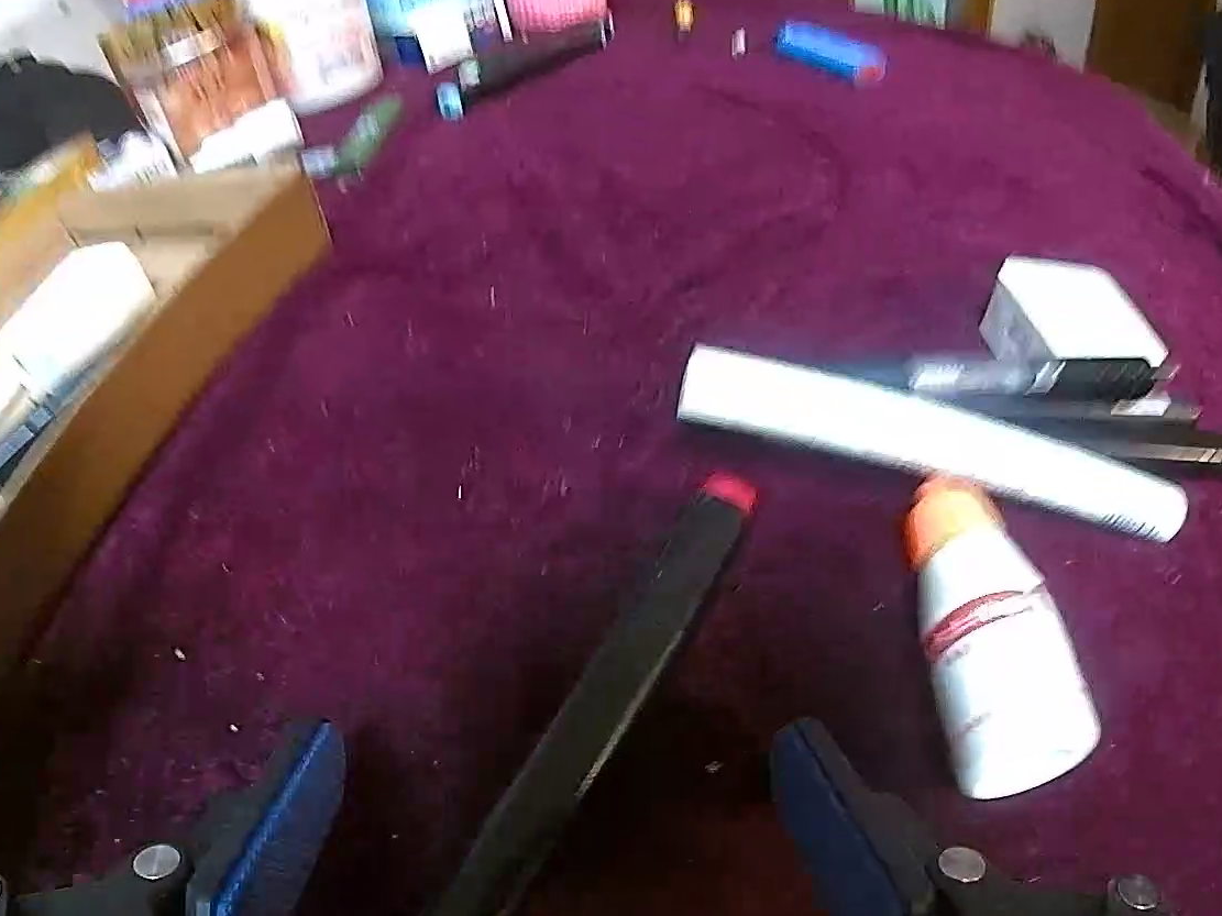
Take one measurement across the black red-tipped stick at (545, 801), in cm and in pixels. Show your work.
Physical size ≈ 1.2 cm
Endpoints: (512, 780), (571, 819)
Apparent size = √((571 - 512)² + (819 - 780)²) = 71 px
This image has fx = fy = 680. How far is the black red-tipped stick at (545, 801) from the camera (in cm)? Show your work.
Distance = focal length · physical size / apparent size = 680 · 1.2 / 71 = 11.5 cm
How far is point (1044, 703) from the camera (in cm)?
9.4
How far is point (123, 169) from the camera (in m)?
0.281
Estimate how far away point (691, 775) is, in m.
0.121
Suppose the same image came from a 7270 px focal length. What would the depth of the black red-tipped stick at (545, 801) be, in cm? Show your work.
Distance = focal length · physical size / apparent size = 7270 · 1.2 / 71 = 122.9 cm
